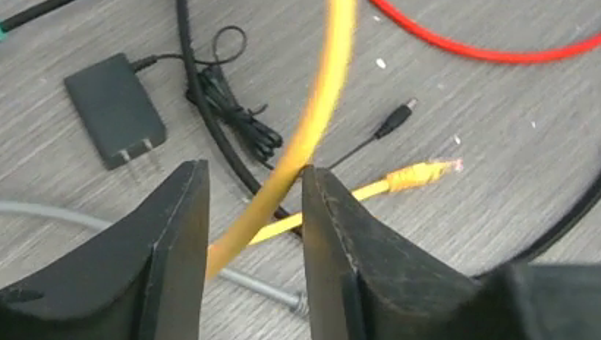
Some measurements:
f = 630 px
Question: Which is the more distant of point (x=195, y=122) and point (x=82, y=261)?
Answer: point (x=195, y=122)

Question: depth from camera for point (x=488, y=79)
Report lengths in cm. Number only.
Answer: 38.3

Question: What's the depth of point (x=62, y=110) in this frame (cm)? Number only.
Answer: 33.2

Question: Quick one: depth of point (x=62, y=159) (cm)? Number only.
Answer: 32.6

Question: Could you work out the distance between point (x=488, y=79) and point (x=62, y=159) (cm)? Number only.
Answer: 24.9

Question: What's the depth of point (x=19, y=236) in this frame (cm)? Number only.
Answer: 31.4

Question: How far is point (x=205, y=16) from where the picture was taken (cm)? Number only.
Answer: 35.9

